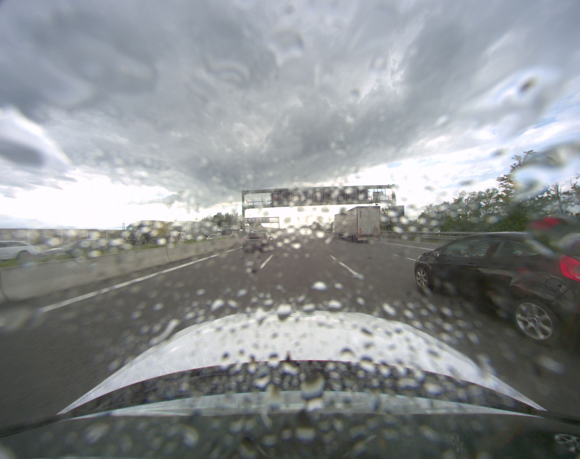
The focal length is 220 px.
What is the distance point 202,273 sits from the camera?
7859mm

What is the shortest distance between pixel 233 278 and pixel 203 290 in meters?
1.43

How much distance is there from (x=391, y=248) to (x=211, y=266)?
13529 millimetres

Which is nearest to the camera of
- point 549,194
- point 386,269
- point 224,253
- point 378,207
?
point 386,269

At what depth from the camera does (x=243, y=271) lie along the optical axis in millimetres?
8092

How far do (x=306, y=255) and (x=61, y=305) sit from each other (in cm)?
1002

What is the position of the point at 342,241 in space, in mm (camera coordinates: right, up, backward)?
(6059, -1699, -27417)

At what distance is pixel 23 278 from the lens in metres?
5.12

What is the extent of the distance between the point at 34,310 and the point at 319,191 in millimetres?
34141

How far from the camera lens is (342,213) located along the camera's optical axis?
31.7 meters

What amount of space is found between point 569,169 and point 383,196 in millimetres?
20718

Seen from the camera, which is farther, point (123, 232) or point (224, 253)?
point (123, 232)

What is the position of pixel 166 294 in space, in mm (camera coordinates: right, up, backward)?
(-3159, -1628, -5389)

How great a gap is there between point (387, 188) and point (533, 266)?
3620 centimetres

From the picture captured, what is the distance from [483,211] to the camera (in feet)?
150

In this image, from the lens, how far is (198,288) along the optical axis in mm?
5958

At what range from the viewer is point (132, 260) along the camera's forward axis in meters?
8.49

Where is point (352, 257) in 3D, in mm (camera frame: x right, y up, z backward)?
(3207, -1569, -11850)

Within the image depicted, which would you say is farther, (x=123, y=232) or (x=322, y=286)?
(x=123, y=232)

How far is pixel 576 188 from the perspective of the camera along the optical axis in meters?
25.7

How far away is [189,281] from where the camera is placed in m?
6.82

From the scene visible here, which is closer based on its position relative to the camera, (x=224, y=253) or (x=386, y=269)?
(x=386, y=269)

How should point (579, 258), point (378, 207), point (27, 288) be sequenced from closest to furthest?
point (579, 258)
point (27, 288)
point (378, 207)
